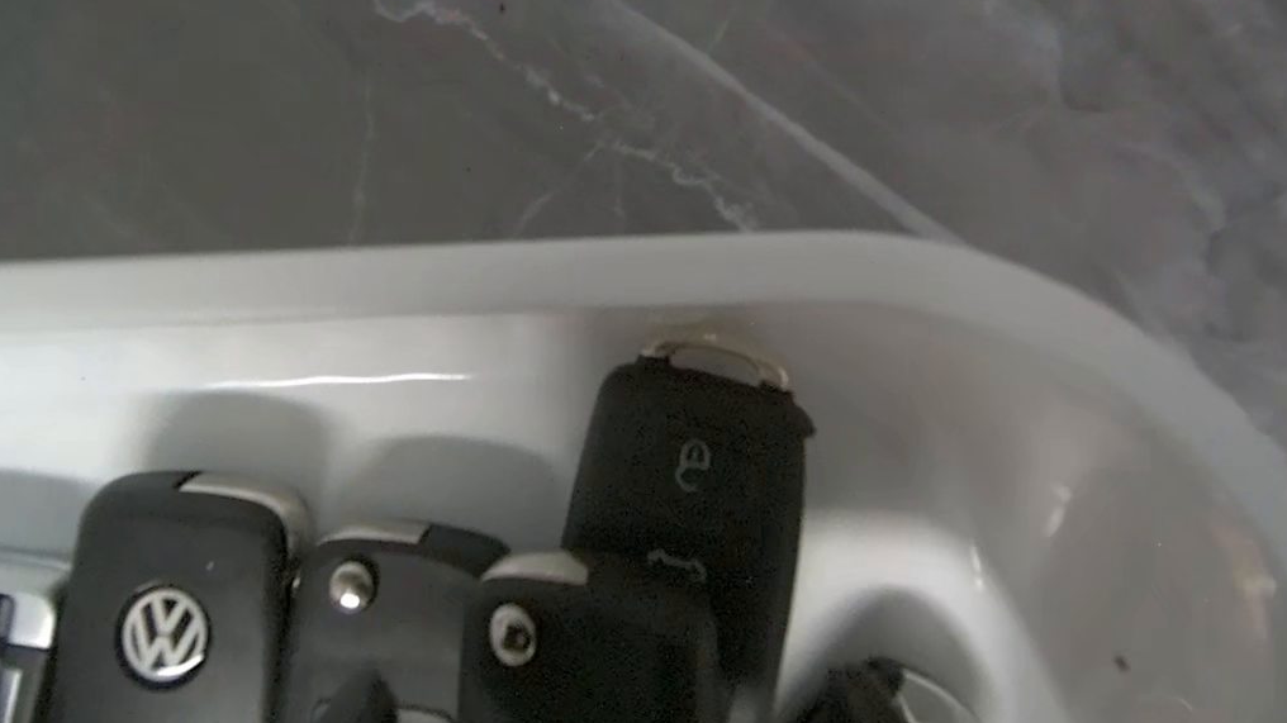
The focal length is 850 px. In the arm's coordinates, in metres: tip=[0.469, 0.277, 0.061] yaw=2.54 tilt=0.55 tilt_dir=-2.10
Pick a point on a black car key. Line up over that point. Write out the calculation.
Black car key: pixel (589, 678)
Spot straight below the gripper: (588, 670)
Gap right in the image: about 0.000 m
Gap up in the image: about -0.001 m
Image right, in the arm's axes = (cos(yaw), sin(yaw)) = (cos(2.54), sin(2.54)) = (-0.824, 0.566)
Image up, in the arm's axes = (-sin(yaw), cos(yaw)) = (-0.566, -0.824)
Move = gap right * image right + gap up * image up = 0.000 * (-0.824, 0.566) + (-0.001) * (-0.566, -0.824) = (0.001, 0.001) m
Target = tip + move = (0.469, 0.277) + (0.001, 0.001) = (0.470, 0.278) m
Length of the move = sqrt(0.001^2 + 0.001^2) = 0.001 m
Lined up already (within 0.02 m)? 0.001 < 0.02, so yes
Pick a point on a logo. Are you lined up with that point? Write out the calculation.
Logo: pixel (167, 619)
Spot straight below the gripper: (588, 670)
Gap right in the image: about -0.062 m
Gap up in the image: about 0.000 m
Image right, in the arm's axes = (cos(yaw), sin(yaw)) = (cos(2.54), sin(2.54)) = (-0.824, 0.566)
Image up, in the arm's axes = (-sin(yaw), cos(yaw)) = (-0.566, -0.824)
Move = gap right * image right + gap up * image up = -0.062 * (-0.824, 0.566) + 0.000 * (-0.566, -0.824) = (0.051, -0.035) m
Target = tip + move = (0.469, 0.277) + (0.051, -0.035) = (0.520, 0.242) m
Length of the move = sqrt(0.051^2 + (-0.035)^2) = 0.062 m
Lined up (within 0.02 m)? 0.062 >= 0.02, so no
